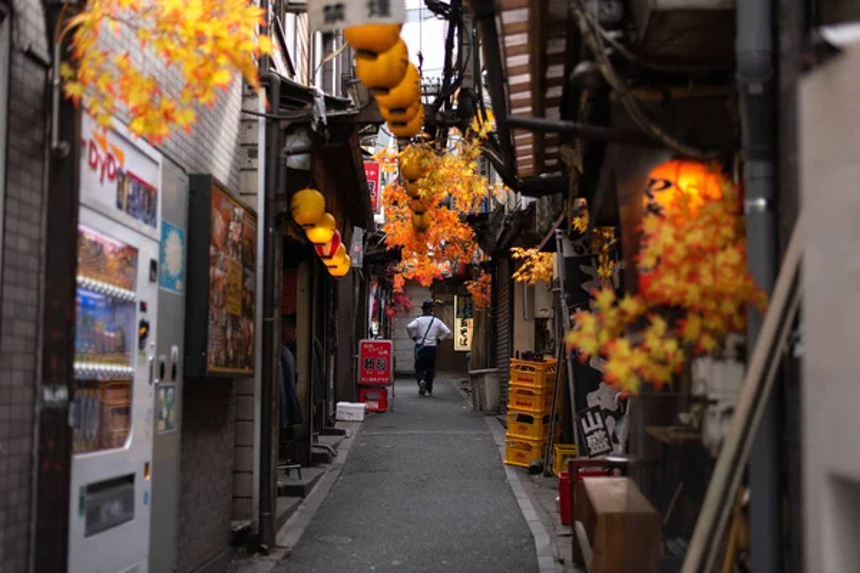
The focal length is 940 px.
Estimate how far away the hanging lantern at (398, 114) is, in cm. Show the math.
Endpoints: (381, 114), (422, 107)
True size ≈ 36.6 cm
Apparent size = √((422 − 381)² + (114 − 107)²) = 42 px
Depth = focal length × true size / apparent size = 940 × 36.6 / 42 = 819.1 cm
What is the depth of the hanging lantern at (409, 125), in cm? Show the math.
Endpoints: (390, 132), (424, 115)
True size ≈ 35.6 cm
Apparent size = √((424 − 390)² + (132 − 115)²) = 38 px
Depth = focal length × true size / apparent size = 940 × 35.6 / 38 = 880.6 cm
